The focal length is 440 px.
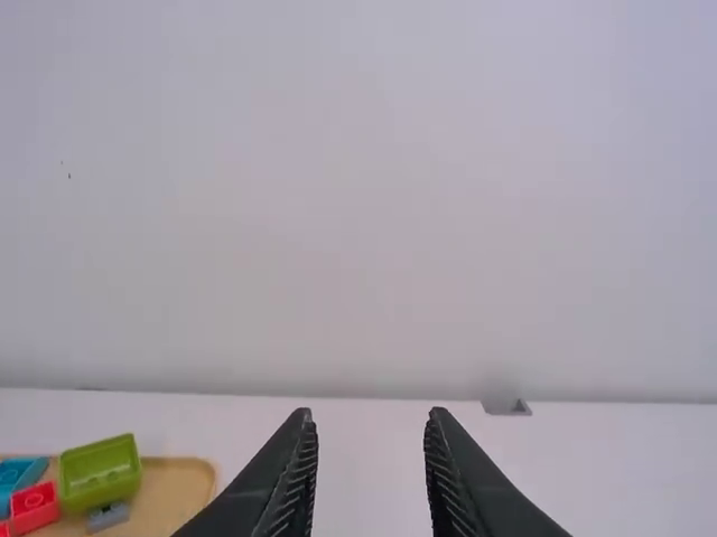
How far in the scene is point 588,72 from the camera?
0.52 metres

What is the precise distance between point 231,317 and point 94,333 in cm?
18.5

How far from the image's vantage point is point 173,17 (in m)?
0.47

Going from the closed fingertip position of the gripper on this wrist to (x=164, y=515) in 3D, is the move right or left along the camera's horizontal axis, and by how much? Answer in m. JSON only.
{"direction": "left", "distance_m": 0.195}

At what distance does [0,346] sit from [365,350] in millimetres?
489

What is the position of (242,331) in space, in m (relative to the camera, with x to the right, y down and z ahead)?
(-0.172, 0.081, 0.598)

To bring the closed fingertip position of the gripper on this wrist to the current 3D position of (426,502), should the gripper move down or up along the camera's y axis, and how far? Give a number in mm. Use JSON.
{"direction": "down", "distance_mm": 205}

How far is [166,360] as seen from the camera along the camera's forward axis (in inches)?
23.75

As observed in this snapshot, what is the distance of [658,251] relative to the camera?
23.57 inches

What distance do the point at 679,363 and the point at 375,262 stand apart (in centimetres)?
49.5

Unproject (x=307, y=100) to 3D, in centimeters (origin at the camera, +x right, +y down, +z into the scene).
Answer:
(-7.1, -20.2, 50.8)

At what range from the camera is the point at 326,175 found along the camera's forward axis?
53.7 centimetres

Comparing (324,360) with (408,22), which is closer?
(408,22)

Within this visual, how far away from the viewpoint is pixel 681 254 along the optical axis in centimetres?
60.3

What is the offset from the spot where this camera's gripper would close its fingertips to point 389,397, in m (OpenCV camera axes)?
(0.031, 0.150, 0.552)

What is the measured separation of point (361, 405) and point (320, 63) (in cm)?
43.5

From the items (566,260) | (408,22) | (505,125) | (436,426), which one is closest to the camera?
(436,426)

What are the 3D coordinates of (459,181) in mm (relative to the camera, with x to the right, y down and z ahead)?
(115, -115, 551)

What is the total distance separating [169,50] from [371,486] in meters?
0.53

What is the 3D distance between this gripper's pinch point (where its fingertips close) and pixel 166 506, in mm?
425

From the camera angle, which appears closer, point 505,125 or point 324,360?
point 505,125

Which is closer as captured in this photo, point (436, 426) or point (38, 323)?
point (436, 426)

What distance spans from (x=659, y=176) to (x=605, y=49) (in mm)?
178

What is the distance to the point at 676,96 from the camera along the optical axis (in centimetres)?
53.4

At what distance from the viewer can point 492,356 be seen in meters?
0.64

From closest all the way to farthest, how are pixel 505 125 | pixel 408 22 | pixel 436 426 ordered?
pixel 436 426 < pixel 408 22 < pixel 505 125

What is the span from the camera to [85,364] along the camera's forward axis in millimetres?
596
